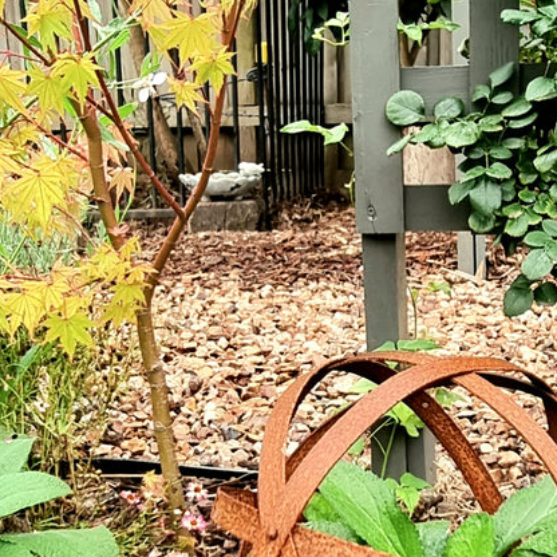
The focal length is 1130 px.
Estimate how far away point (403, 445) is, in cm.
146.4
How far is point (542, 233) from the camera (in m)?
1.299
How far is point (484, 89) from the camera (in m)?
1.324
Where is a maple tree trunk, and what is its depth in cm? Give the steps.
Location: (161, 407)
Endpoints: (150, 292), (178, 510)
Size in pixels = sqrt((178 - 150)**2 + (510 - 292)**2) = 220 px
Real size ~ 25.9 cm
Distance from the camera = focal length * real size / size in pixels = 1130 * 25.9 / 220 = 133.0 cm
